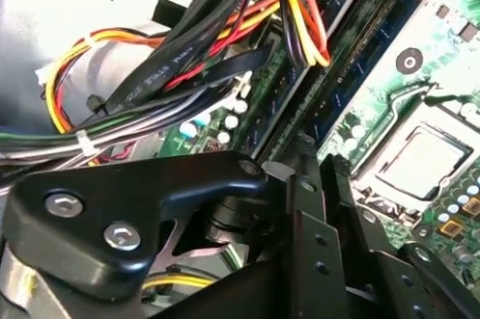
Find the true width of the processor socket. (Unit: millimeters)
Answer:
55 mm
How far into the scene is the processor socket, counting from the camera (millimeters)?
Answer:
189 mm
